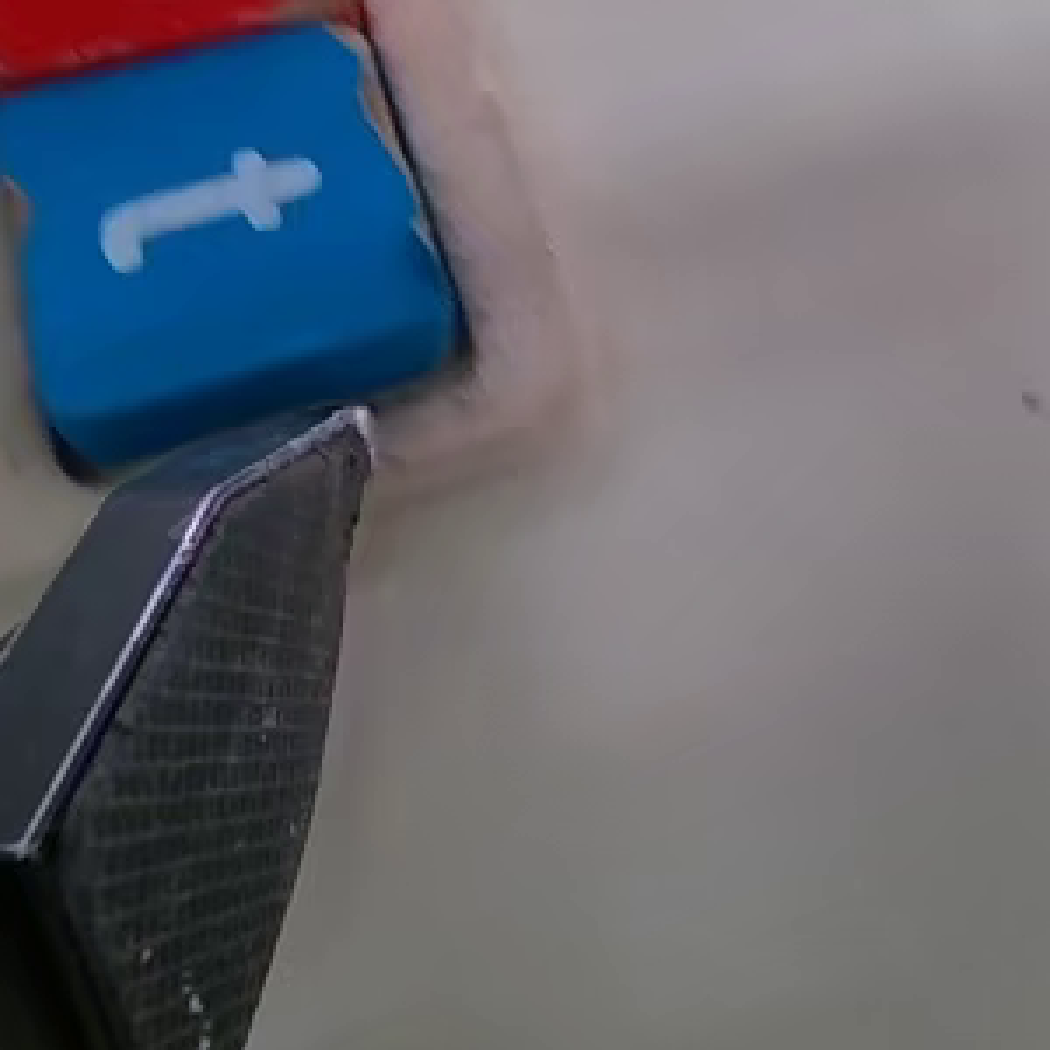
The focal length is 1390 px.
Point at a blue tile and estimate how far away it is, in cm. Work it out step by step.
Pixel: (229, 257)
Edge pixels: (26, 289), (411, 183)
Size in pixels = sqrt((411 - 26)^2 + (289 - 183)^2) = 399 px
Real size: about 3.0 cm
Distance = focal length * real size / size in pixels = 1390 * 3.0 / 399 = 10.5 cm
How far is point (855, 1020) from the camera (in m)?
0.09
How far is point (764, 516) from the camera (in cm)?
10.6
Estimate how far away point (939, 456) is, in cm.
10.9
